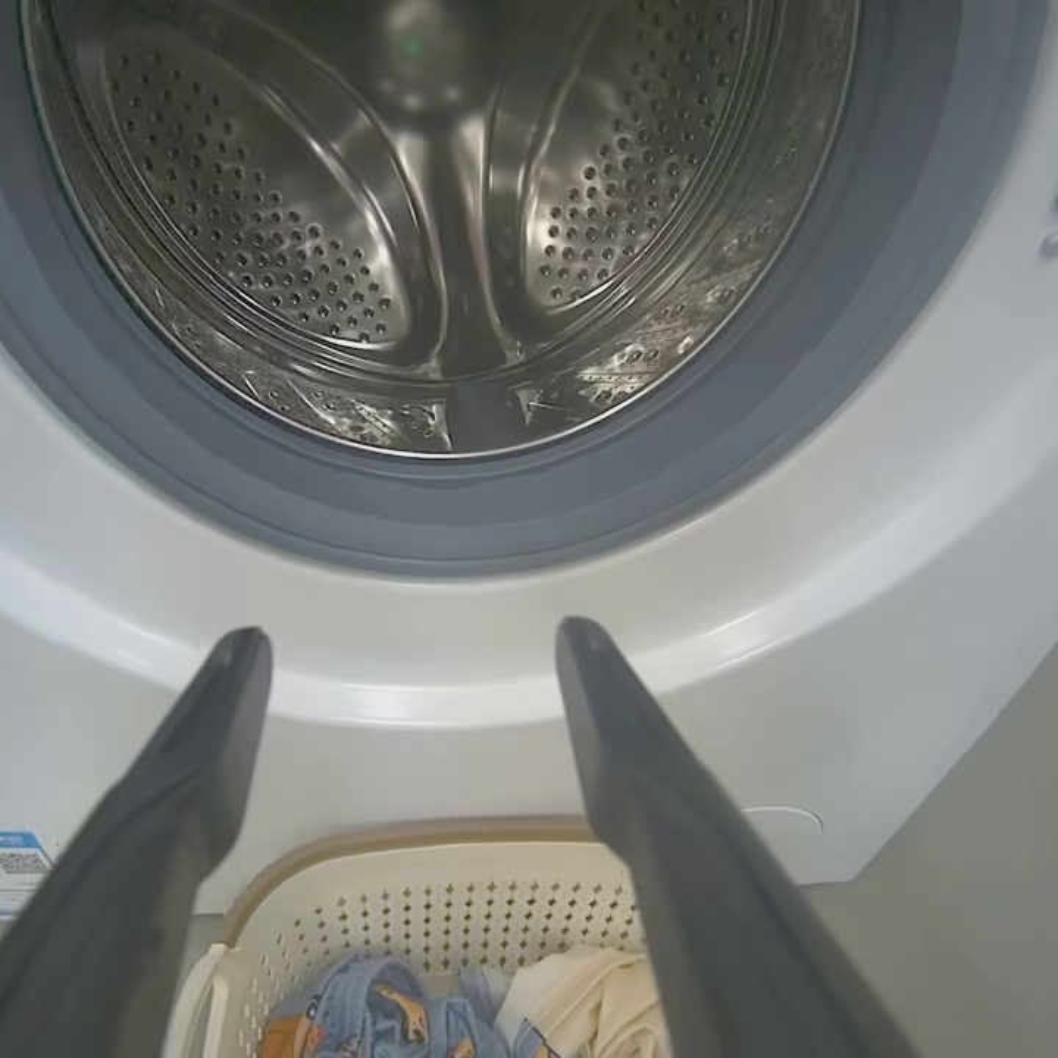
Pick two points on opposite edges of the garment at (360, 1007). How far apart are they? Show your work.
Physical size ≈ 10.5 cm
Endpoints: (275, 1007), (470, 1007)
Size in pixels = 470 − 275 = 195 px
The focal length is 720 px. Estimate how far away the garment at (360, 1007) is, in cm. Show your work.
Distance = focal length × physical size / size in pixels = 720 × 10.5 / 195 = 38.8 cm
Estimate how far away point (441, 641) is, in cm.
32.6
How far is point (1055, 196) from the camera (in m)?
0.22
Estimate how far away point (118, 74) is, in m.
0.48
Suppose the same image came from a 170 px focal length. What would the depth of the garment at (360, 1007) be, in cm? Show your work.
Distance = focal length × physical size / size in pixels = 170 × 10.5 / 195 = 9.2 cm
